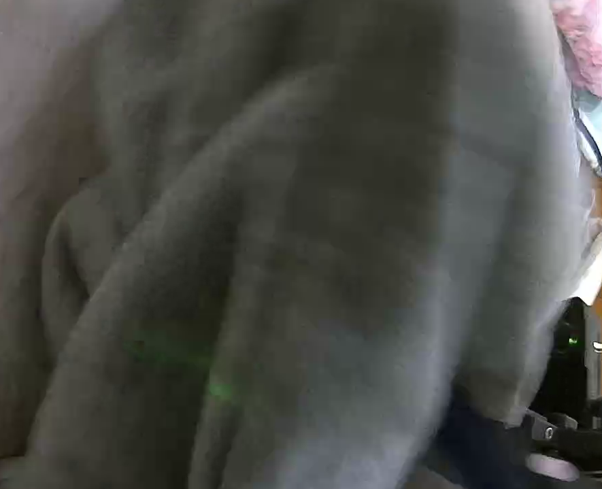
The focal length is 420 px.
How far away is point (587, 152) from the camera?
100.6cm

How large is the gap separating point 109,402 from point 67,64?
0.093 metres

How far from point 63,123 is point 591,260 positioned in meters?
0.830

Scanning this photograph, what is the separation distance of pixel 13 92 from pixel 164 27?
0.048 m

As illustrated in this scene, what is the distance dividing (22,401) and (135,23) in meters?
0.127

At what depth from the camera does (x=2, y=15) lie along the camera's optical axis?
0.081 metres

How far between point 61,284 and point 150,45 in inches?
2.85

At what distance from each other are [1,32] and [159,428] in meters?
0.112

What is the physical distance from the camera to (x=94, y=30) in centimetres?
10.1

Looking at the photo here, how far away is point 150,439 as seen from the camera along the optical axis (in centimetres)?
7.8

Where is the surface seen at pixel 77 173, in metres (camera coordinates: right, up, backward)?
(-0.066, 0.022, -0.111)

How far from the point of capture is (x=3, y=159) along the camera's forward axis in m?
0.095

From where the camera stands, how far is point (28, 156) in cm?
10.0

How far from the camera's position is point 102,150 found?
11.3cm

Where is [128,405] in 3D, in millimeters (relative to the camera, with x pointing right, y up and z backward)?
(-36, -34, -78)

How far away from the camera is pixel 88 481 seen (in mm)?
77

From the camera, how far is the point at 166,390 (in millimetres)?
78

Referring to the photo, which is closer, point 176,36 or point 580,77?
point 176,36

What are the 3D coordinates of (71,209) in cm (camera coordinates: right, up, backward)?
(-6.4, 1.1, -10.4)
